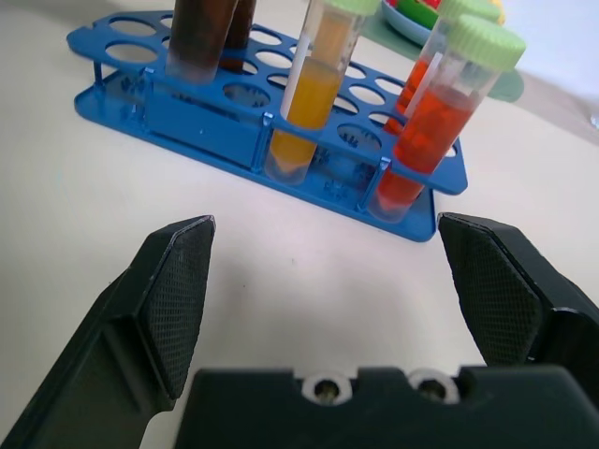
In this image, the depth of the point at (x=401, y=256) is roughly two hundred twenty millimetres.
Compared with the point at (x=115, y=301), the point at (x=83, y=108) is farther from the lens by one hundred sixty millimetres.
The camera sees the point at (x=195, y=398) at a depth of fifty millimetres.
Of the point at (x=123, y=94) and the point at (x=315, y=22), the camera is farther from the point at (x=123, y=94).
